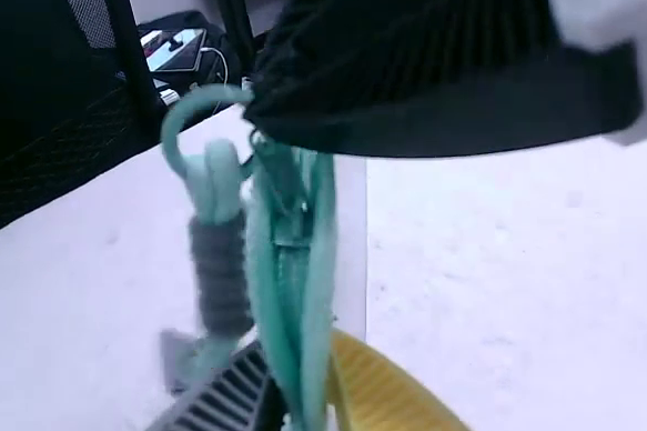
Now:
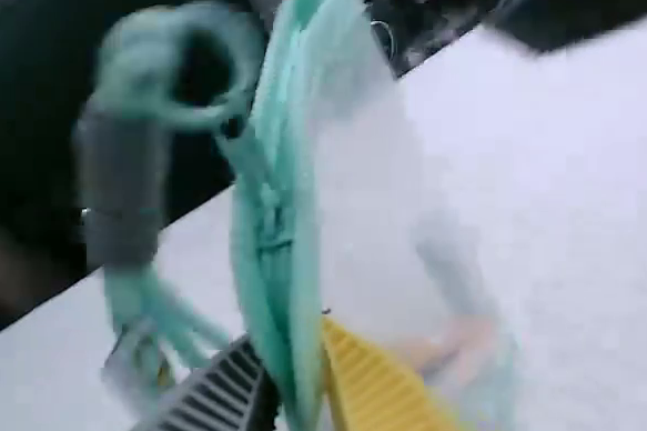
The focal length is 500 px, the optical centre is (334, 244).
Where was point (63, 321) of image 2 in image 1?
out of view
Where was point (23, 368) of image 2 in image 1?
out of view
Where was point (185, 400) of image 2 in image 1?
on the gripper
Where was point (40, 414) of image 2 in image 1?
out of view
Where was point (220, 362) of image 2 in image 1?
on the gripper
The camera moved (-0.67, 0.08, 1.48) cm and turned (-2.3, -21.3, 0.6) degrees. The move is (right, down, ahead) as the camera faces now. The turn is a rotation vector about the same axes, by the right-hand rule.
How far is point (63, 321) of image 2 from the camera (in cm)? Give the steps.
In image 1: out of view, so can't triangulate
Depth by eye ≈ 49.6 cm
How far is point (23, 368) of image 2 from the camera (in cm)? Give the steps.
In image 1: out of view, so can't triangulate
Depth by eye ≈ 46.5 cm
